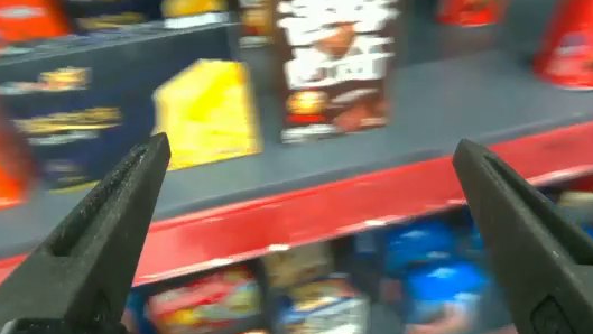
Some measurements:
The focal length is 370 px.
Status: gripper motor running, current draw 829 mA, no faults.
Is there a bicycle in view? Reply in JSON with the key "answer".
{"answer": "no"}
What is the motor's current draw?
The motor's current draw is 829 mA.
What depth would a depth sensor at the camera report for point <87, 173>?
0.276 m
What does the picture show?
A blurry view of grey store shelves with a red front edge, holding colourful packaged goods, with two dark gripper fingers at the sides.
